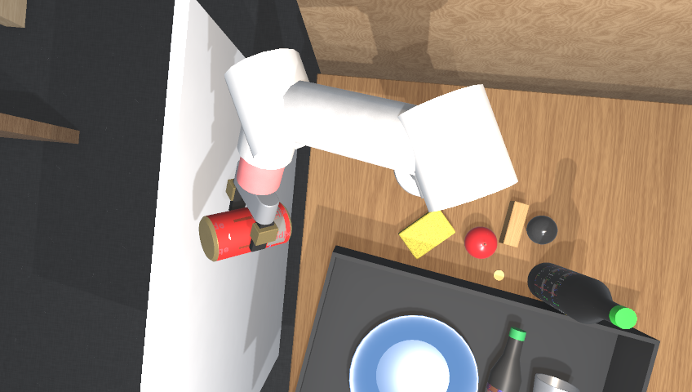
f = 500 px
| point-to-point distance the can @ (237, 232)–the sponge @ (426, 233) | 42 cm. |
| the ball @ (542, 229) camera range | 94 cm. |
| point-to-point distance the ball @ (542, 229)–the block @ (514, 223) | 5 cm. |
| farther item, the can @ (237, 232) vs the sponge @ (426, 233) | The sponge. |
